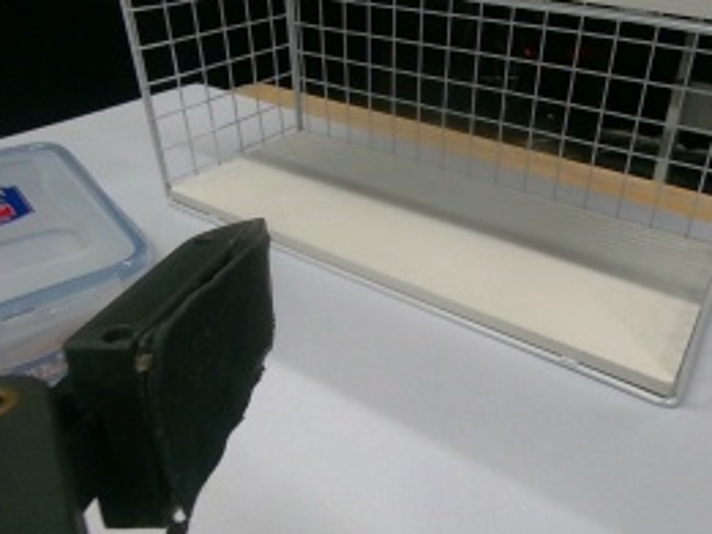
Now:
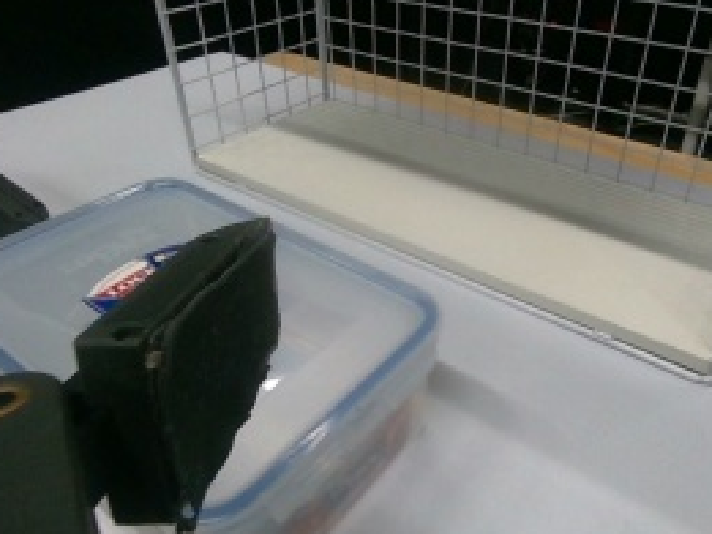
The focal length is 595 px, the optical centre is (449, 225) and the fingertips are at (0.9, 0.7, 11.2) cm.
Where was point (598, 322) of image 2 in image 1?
[563, 347]
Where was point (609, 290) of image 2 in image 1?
[574, 315]
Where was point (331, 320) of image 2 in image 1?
[297, 350]
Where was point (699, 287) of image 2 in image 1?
[662, 311]
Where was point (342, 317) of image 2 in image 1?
[307, 347]
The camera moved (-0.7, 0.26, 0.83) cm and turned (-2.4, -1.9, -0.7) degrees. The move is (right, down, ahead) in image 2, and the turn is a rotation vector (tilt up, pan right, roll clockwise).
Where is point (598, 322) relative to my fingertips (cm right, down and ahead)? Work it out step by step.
Same point in image 1: (563, 347)
Lens distortion: small
Corrected for the turn = (563, 347) rotated by (2.4, 1.9, 0.7) degrees = (581, 323)
Shift in x = 581 - 598 = -17 px
Pixels from centre = 581 - 449 = 132 px
Depth = (focal length × move right - pixels from centre × move ahead) / shift = (595 × (-0.7) - 132 × 0.83) / (-17) = (-416.5 - 109.56) / (-17) = -526.06 / (-17) = 30.9 cm
Right of the camera = (x - centre x) × depth / focal length = (598 - 449) × 30.9 / 595 = 7.7 cm
Down from the camera = (y - centre y) × depth / focal length = (322 - 225) × 30.9 / 595 = 5.0 cm
From the fingertips = (right, down, depth) - fingertips = (7.7, 5.0, 30.9) - (0.9, 0.7, 11.2) = (6.8, 4.3, 19.7) cm
Between the fingers? no
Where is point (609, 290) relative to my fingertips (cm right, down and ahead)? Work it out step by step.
Same point in image 1: (574, 315)
Lens distortion: small
Corrected for the turn = (574, 315) rotated by (2.4, 1.9, 0.7) degrees = (593, 292)
Shift in x = 593 - 609 = -16 px
Pixels from centre = 593 - 449 = 144 px
Depth = (focal length × move right - pixels from centre × move ahead) / shift = (595 × (-0.7) - 144 × 0.83) / (-16) = (-416.5 - 119.52) / (-16) = -536.02 / (-16) = 33.5 cm
Right of the camera = (x - centre x) × depth / focal length = (609 - 449) × 33.5 / 595 = 9.0 cm
Down from the camera = (y - centre y) × depth / focal length = (290 - 225) × 33.5 / 595 = 3.7 cm
From the fingertips = (right, down, depth) - fingertips = (9.0, 3.7, 33.5) - (0.9, 0.7, 11.2) = (8.1, 3.0, 22.3) cm
Between the fingers? no
